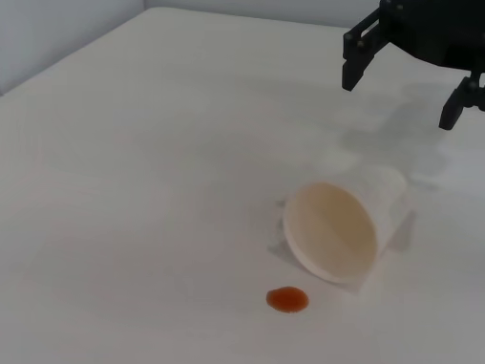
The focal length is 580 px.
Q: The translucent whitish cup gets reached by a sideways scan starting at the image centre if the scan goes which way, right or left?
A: right
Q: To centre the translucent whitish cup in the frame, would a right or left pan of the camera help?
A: right
